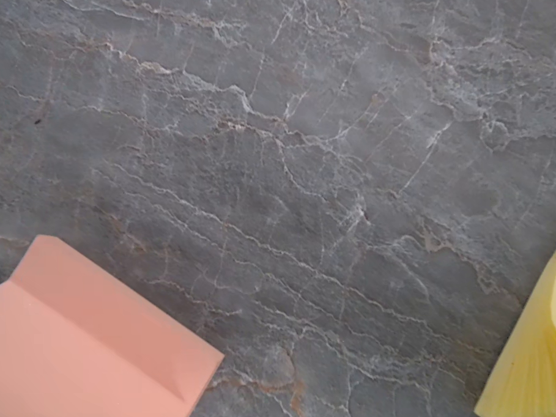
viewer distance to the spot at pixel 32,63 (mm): 180
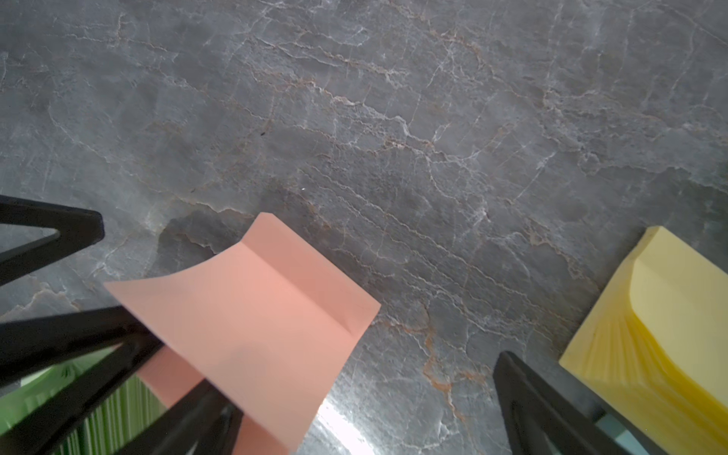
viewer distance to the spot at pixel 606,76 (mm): 139
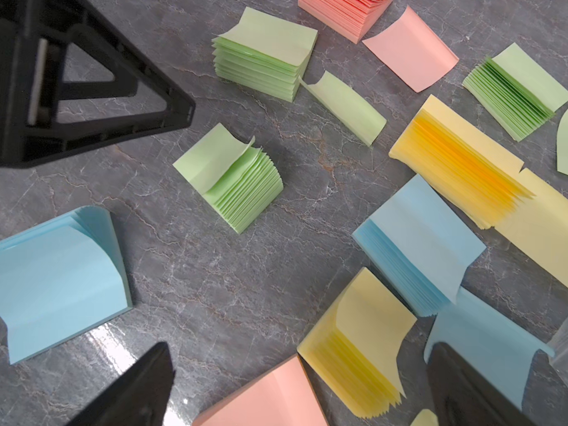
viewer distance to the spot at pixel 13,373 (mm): 213
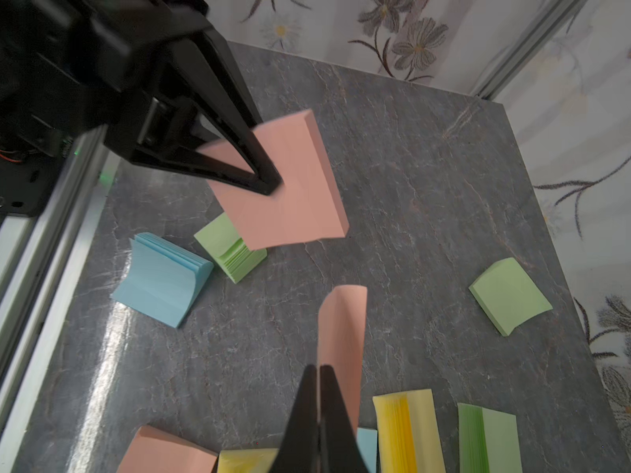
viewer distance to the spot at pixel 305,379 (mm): 87
